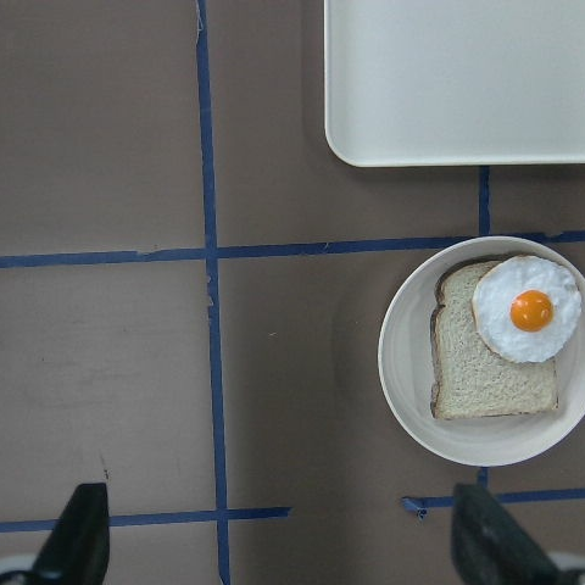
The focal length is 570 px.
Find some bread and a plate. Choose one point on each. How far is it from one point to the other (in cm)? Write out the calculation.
Bread: at (477, 383), depth ~ 49.0 cm
Plate: at (488, 441), depth ~ 50.3 cm
Gap across the image ~ 5.6 cm
Depth gap = 50.3 - 49.0 = 1.3 cm
Total distance = sqrt(gap across the image**2 + depth gap**2) = sqrt(5.6**2 + 1.3**2) = 5.7 cm
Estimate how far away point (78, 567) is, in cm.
11.8
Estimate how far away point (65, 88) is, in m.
0.475
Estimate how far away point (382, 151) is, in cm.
48.5
